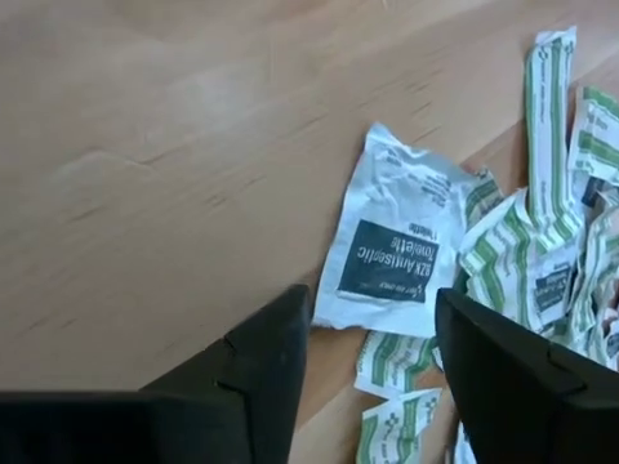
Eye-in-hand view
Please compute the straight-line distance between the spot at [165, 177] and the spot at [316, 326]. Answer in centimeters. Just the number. 5.5
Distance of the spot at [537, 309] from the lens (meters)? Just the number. 0.179
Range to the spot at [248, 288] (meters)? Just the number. 0.094
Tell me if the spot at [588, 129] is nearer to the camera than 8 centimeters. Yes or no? No
